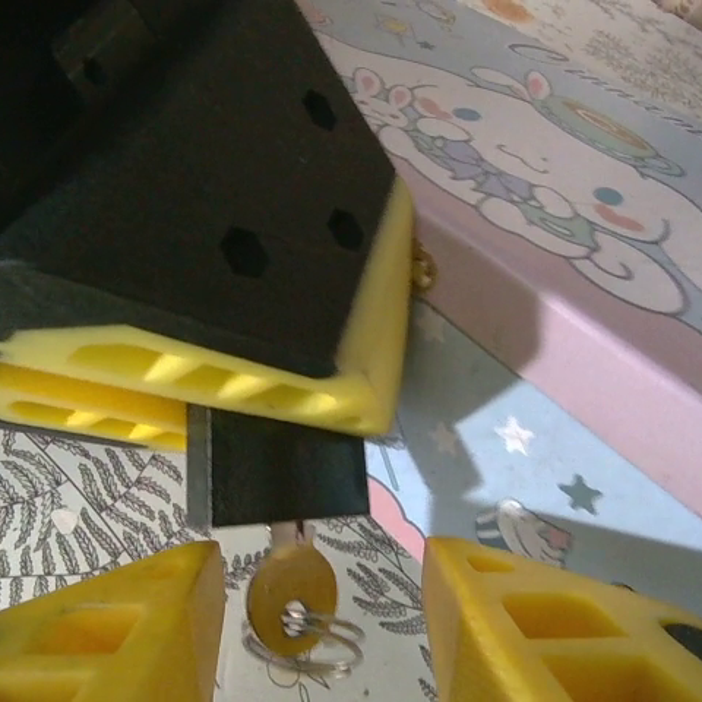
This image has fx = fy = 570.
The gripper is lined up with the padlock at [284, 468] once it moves 0.2 in left and 0.7 in up.
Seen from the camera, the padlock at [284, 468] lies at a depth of 3.5 in.
